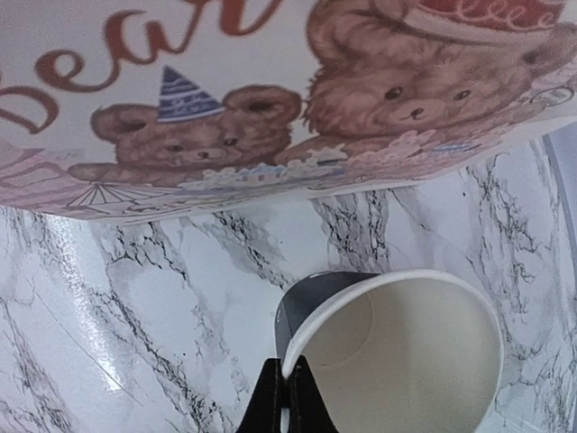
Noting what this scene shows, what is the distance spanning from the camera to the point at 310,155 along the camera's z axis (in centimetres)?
8.8

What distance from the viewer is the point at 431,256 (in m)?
0.203

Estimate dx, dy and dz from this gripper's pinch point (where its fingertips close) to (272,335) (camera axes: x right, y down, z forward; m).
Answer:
(-0.007, 0.024, 0.093)

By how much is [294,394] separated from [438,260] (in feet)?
0.566

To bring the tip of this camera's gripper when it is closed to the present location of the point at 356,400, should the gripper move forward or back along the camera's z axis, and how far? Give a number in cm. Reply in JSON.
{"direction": "forward", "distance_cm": 4.4}

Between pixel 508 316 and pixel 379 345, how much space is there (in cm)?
14.7

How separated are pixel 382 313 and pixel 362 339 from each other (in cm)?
2.6

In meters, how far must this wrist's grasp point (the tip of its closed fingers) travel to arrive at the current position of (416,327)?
0.073

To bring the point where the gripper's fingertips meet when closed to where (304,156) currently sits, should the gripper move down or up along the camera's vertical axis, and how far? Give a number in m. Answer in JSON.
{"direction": "up", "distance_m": 0.068}

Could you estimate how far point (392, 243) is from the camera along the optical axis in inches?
7.90

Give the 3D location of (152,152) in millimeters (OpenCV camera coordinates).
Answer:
(-30, -14, 67)

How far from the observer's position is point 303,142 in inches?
3.03

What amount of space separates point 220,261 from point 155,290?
0.153 ft

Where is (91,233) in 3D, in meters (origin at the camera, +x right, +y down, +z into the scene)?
(-0.126, 0.012, 0.180)

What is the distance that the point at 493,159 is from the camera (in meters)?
0.217

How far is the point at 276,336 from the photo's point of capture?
0.183 m

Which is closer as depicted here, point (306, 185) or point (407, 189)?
point (306, 185)

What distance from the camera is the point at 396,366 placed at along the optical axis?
0.139m

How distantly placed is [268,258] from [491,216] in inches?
7.12

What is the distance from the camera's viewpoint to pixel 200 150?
0.072 m

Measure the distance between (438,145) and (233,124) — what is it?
7.2 centimetres

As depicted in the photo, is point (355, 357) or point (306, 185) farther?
point (355, 357)

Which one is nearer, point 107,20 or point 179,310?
point 107,20

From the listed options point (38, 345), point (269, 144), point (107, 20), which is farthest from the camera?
point (38, 345)

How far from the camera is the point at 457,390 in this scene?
0.099m

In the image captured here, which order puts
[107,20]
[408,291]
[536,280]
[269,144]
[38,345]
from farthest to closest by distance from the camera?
[536,280] > [38,345] > [408,291] > [269,144] > [107,20]

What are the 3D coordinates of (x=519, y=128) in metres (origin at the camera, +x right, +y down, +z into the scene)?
(0.083, -0.030, 0.083)
